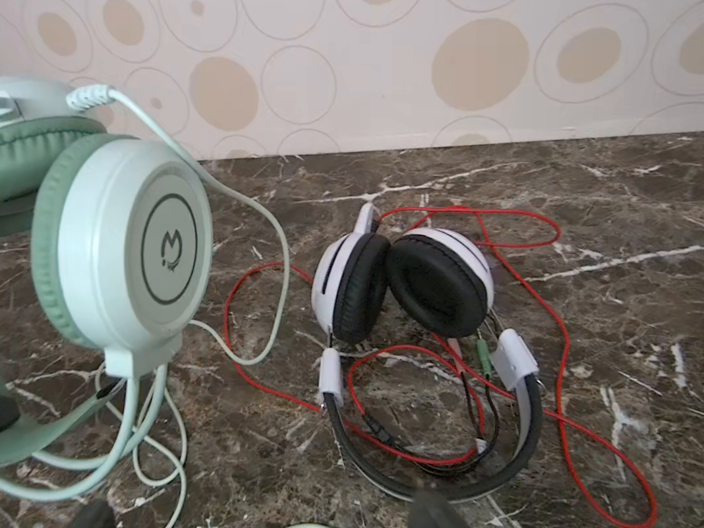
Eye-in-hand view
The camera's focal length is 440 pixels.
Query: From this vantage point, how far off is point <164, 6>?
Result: about 53 centimeters
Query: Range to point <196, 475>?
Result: about 38 centimeters
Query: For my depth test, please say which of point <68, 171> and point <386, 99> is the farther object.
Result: point <386, 99>
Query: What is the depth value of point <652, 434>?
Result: about 39 centimeters
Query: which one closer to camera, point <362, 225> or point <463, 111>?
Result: point <362, 225>
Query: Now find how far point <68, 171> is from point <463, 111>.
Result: about 54 centimeters
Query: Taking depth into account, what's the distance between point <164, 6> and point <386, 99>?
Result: about 31 centimeters
